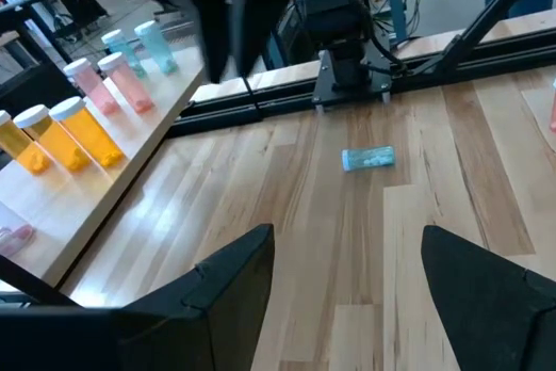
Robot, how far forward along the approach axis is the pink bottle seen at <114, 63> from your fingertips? 28.3 cm along the approach axis.
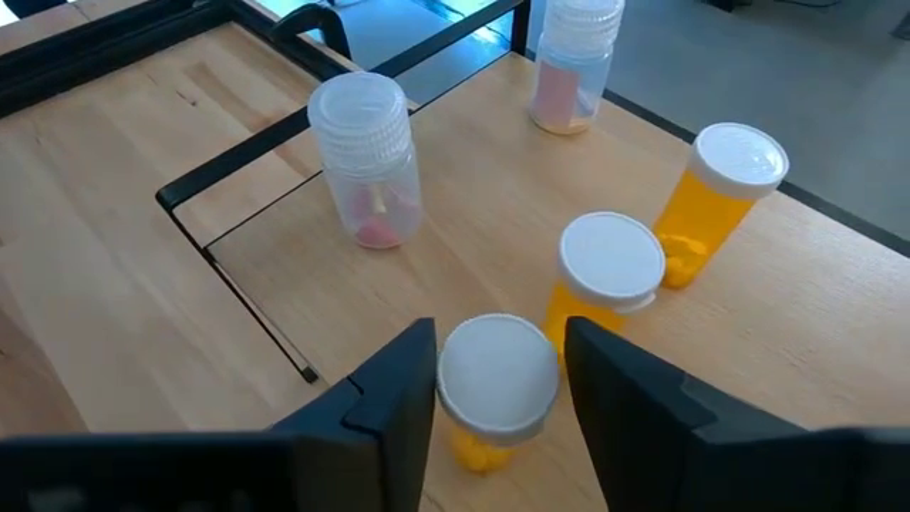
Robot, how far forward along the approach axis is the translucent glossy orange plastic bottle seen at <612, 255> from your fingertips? 1.0 cm along the approach axis.
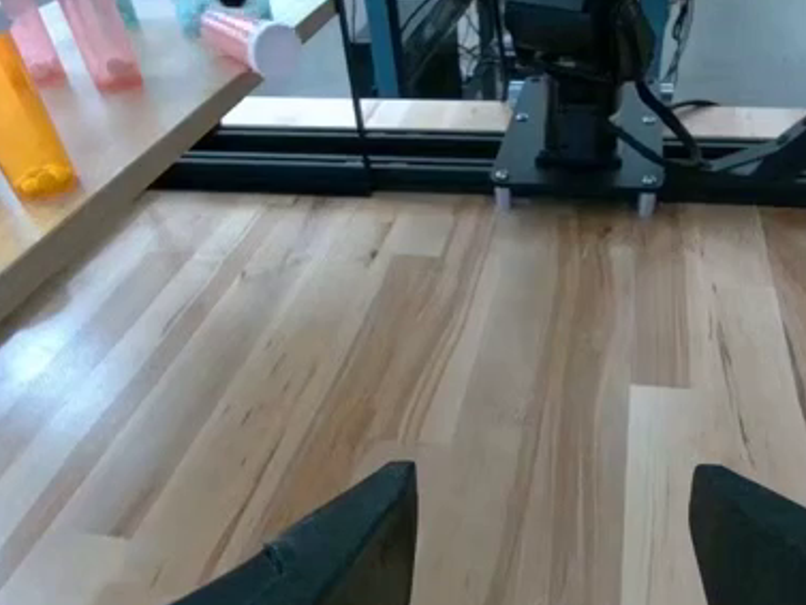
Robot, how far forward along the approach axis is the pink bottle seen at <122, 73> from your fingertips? 26.7 cm along the approach axis.
